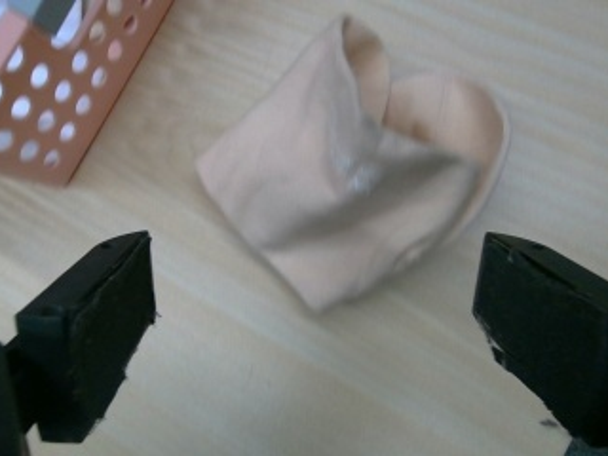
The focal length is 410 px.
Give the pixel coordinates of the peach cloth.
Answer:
(350, 190)

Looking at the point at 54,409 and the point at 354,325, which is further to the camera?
the point at 354,325

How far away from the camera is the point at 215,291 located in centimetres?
19.9

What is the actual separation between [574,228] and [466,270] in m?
0.049

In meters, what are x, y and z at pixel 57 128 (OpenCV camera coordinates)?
(-0.112, -0.046, 0.180)

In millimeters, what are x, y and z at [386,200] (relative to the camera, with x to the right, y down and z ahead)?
(34, -12, 175)

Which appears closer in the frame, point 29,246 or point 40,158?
point 40,158

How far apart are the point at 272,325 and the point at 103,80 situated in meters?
0.144

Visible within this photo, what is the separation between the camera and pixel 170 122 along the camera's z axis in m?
0.209

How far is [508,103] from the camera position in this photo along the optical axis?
0.195 m

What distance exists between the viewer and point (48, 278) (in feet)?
0.680

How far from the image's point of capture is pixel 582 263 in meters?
0.186

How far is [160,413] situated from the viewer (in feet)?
0.643

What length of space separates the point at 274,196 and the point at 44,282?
0.133m

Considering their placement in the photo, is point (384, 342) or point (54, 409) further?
point (384, 342)

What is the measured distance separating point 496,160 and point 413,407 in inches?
4.50

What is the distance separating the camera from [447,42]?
0.200 metres

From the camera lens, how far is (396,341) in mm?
190
